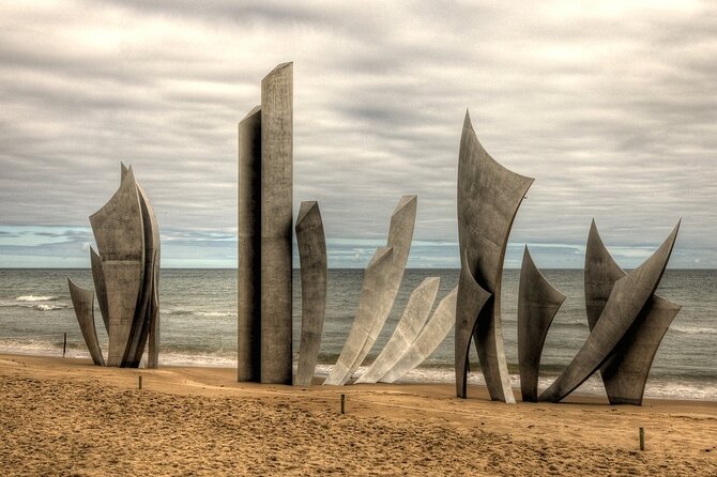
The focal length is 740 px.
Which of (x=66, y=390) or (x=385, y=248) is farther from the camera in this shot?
(x=385, y=248)

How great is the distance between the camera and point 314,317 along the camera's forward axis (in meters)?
13.9

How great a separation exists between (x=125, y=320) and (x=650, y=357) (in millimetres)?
10147

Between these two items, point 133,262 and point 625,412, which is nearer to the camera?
point 625,412

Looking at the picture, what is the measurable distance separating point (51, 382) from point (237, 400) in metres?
3.29

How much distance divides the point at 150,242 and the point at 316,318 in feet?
13.4

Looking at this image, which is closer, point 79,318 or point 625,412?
point 625,412

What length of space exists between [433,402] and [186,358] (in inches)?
460

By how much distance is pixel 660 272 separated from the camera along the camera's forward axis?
11.7 m

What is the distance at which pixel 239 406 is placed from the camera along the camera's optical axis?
36.0ft

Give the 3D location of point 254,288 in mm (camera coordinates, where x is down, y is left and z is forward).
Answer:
(964, 2022, 14312)

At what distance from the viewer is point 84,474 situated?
7461mm

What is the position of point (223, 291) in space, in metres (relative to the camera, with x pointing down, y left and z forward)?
(4.69, 12.00, 65.44)

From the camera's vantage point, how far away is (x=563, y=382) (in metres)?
12.9

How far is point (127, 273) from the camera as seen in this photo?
49.6 ft

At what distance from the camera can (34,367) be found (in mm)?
14570

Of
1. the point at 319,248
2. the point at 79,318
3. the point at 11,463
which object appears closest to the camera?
the point at 11,463

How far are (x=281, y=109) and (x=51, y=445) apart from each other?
7494mm

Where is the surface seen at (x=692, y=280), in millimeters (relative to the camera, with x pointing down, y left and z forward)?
(4554, -36029, 79562)

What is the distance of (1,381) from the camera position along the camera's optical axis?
1205 cm

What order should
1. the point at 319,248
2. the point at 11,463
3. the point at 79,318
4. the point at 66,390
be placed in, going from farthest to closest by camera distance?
the point at 79,318 → the point at 319,248 → the point at 66,390 → the point at 11,463

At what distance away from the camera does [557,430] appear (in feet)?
33.7

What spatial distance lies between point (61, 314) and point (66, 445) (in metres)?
32.6
